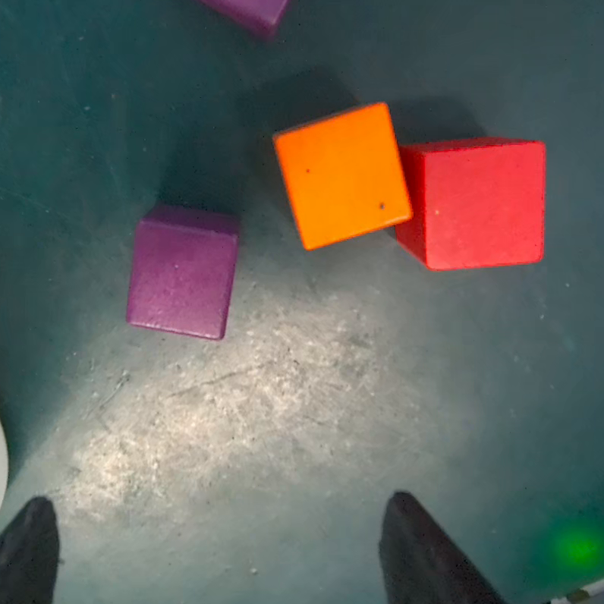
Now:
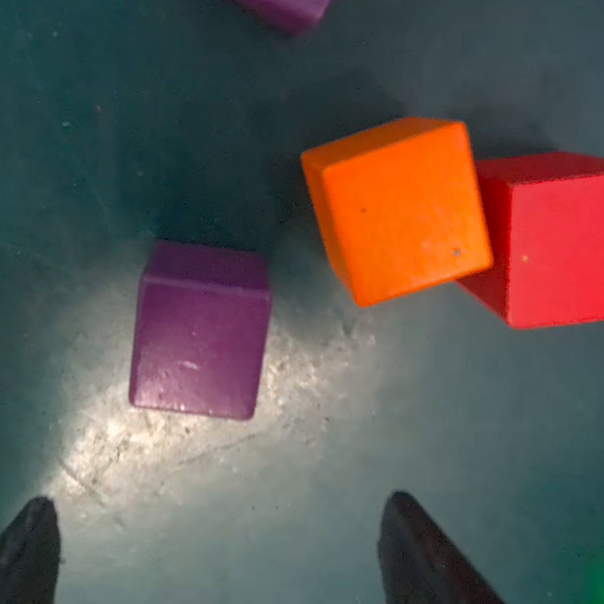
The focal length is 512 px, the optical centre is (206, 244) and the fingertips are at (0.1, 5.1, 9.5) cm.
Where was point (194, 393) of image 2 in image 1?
[176, 315]
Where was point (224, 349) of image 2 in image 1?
[200, 279]
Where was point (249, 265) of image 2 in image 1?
[225, 219]
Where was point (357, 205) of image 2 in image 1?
[302, 166]
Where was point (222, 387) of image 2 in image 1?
[198, 310]
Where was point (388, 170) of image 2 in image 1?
[327, 139]
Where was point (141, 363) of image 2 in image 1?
[136, 289]
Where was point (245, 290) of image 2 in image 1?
[217, 233]
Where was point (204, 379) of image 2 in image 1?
[184, 304]
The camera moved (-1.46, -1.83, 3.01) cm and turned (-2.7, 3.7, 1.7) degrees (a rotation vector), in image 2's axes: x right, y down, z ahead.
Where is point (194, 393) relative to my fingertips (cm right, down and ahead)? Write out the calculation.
Match in image 1: (176, 315)
Lens distortion: small
Without the rotation = (176, 315) rotated by (2.7, -3.7, -1.7) degrees = (145, 292)
Shift in y = 292 − 393 = -101 px
Pixels from centre = 292 − 244 = 48 px
Depth = (focal length × move down − pixels from centre × move ahead) ÷ shift = (512 × (-1.83) − 48 × 3.01) ÷ (-101) = (-936.96 − 144.48) ÷ (-101) = -1081.44 ÷ (-101) = 10.7 cm
Right of the camera ≈ -0.2 cm
Down from the camera ≈ 2.9 cm
Offset = (right, down, depth) − fingertips = (-0.2, 2.9, 10.7) − (0.1, 5.1, 9.5) = (-0.3, -2.2, 1.2) cm
Would the fingertips close on that exact spot? no
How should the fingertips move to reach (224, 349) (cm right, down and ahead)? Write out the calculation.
Match in image 1: (200, 279)
Lens distortion: small
Without the rotation = (200, 279) rotated by (2.7, -3.7, -1.7) degrees = (168, 256)
Shift in y = 256 − 349 = -93 px
Pixels from centre = 256 − 244 = 12 px
Depth = (focal length × move down − pixels from centre × move ahead) ÷ shift = (512 × (-1.83) − 12 × 3.01) ÷ (-93) = (-936.96 − 36.12) ÷ (-93) = -973.08 ÷ (-93) = 10.5 cm
Right of the camera ≈ 0.4 cm
Down from the camera ≈ 2.0 cm
Offset = (right, down, depth) − fingertips = (0.4, 2.0, 10.5) − (0.1, 5.1, 9.5) = (0.3, -3.1, 1.0) cm
Would the fingertips close on that exact spot? no
